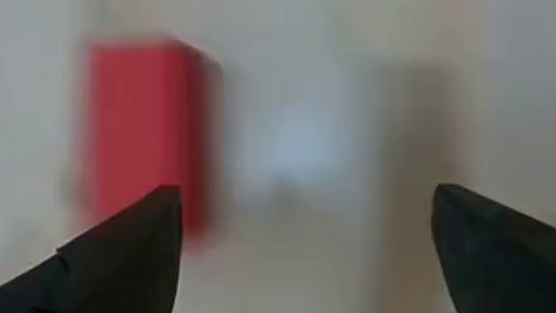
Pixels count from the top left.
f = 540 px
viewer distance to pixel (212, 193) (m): 0.18
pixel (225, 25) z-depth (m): 0.18
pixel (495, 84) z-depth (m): 0.16
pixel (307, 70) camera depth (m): 0.17
